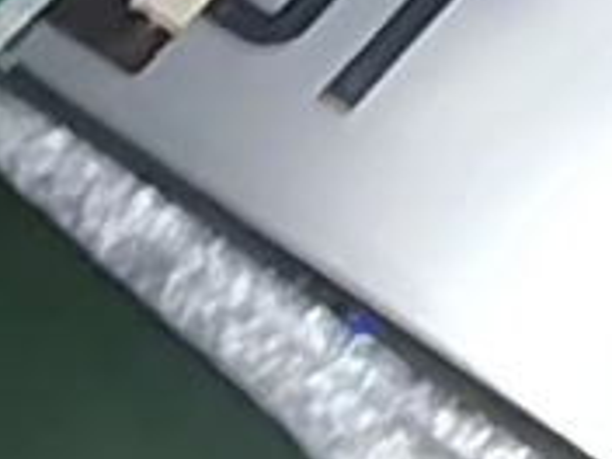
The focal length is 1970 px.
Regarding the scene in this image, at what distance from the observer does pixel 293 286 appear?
579mm

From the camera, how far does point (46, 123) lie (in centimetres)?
61.2

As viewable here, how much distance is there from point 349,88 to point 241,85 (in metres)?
0.03

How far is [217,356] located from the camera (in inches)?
23.11

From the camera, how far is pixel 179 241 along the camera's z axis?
59.6 centimetres

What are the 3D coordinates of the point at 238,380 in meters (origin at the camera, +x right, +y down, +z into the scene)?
(-0.019, 0.044, 0.581)

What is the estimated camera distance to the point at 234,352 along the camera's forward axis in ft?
1.92

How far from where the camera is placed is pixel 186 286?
59.4cm

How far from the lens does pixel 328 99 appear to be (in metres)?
0.60

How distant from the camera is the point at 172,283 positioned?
1.957 feet

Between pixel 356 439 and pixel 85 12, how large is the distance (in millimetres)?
162

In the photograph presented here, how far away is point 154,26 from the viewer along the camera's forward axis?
0.62 m

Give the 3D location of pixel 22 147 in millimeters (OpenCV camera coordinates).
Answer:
(-85, -25, 612)

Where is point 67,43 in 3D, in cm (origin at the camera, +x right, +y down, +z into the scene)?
(-7.3, -5.7, 61.5)
